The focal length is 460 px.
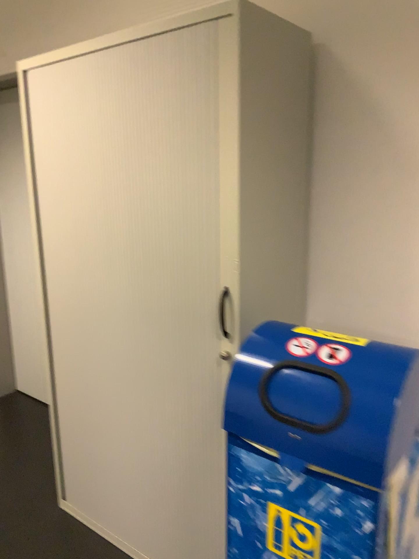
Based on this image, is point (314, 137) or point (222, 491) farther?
point (314, 137)

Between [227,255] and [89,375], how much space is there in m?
0.85

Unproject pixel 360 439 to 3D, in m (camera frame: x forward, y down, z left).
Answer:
(0.90, 0.32, -0.29)

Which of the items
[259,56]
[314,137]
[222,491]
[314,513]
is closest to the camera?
[314,513]

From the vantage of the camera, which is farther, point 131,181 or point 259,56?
point 131,181

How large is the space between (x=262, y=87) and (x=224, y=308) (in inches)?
24.7

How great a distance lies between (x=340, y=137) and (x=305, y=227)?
31cm

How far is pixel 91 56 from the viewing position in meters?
1.48

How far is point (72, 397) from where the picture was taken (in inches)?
75.0

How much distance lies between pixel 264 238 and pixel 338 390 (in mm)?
576

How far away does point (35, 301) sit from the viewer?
2.84 metres

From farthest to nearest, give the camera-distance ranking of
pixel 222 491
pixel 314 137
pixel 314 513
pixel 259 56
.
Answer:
pixel 314 137, pixel 222 491, pixel 259 56, pixel 314 513

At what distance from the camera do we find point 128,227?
4.96 ft

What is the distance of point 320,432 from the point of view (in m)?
0.95

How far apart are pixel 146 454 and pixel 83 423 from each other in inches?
14.5

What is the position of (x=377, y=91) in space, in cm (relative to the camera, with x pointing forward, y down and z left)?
(138, -54, -50)

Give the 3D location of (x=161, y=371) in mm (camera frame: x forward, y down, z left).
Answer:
(1539, 324, 156)

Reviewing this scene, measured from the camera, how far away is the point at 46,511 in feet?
6.84

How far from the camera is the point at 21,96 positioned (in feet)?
5.70

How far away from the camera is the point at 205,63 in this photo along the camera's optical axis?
123 cm

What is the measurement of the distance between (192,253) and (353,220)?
54cm

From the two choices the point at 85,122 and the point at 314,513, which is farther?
the point at 85,122

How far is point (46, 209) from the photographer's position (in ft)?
5.88
